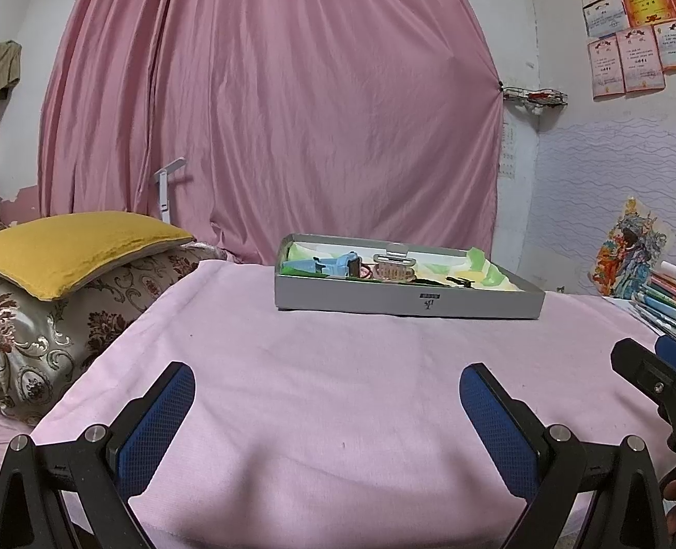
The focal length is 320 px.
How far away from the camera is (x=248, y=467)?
0.463 feet

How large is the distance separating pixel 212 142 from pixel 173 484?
1378 millimetres

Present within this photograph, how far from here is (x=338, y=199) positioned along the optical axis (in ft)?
4.402

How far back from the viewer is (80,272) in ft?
1.310

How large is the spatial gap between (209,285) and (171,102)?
1291 millimetres

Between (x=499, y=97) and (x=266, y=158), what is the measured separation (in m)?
1.111

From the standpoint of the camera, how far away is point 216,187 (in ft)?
4.255

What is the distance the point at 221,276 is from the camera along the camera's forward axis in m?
0.399

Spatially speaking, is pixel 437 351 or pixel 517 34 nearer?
pixel 437 351

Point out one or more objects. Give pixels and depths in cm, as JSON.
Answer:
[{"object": "yellow pillow", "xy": [69, 246], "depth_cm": 43.2}, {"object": "shallow grey box", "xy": [405, 304], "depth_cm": 33.3}, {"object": "blue watch", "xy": [339, 265], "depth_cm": 37.4}, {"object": "pink curtain", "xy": [271, 86], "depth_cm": 117.6}, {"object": "pink cloth", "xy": [333, 381], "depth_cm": 22.6}, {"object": "brown hair clip", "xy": [393, 271], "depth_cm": 45.0}]

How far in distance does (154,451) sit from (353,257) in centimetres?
33.6

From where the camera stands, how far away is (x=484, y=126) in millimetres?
1227

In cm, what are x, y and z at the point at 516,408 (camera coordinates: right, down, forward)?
(5.1, 3.8, 7.5)

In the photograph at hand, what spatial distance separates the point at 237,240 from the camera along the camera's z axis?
1.374 m

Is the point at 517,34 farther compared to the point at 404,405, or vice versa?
the point at 517,34

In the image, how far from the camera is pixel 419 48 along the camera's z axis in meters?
1.089

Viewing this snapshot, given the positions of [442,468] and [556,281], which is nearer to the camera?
[442,468]

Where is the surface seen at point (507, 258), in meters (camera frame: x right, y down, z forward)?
(0.854, -0.082, 1.441)
